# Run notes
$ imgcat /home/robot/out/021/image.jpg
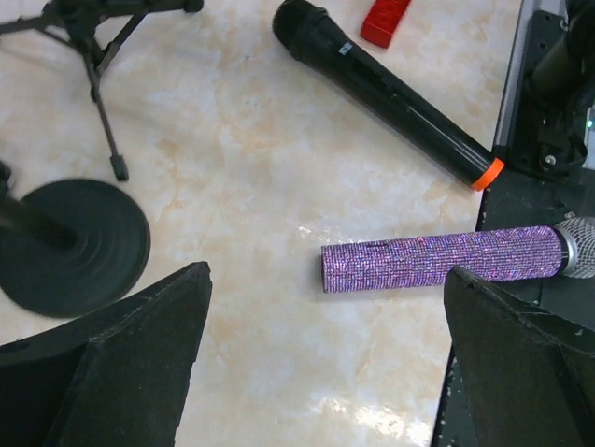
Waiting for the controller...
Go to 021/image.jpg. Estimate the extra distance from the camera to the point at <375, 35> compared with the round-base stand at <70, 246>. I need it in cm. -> 8.3
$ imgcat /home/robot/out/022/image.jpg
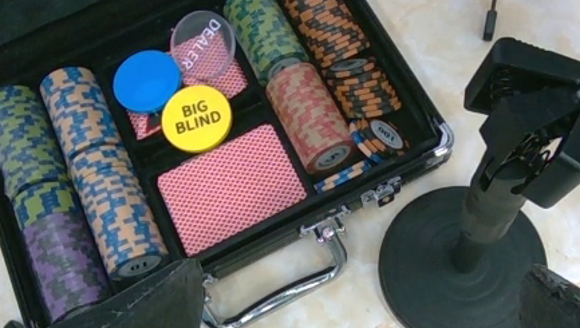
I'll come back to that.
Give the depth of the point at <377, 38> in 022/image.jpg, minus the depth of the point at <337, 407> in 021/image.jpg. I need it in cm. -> 12.0
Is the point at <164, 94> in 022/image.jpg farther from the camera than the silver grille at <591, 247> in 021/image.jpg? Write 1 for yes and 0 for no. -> 1
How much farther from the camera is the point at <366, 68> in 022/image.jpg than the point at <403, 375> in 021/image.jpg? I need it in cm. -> 9.7
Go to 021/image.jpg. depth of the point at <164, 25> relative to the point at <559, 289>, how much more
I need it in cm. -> 6.6
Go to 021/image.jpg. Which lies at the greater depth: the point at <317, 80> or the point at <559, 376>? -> point at <317, 80>
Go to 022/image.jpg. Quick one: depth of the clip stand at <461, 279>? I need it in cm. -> 35.6
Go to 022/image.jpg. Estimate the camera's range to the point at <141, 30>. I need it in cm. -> 45.0
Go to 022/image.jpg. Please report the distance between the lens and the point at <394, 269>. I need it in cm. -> 37.1
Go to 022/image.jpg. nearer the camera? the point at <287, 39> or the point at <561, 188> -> point at <561, 188>
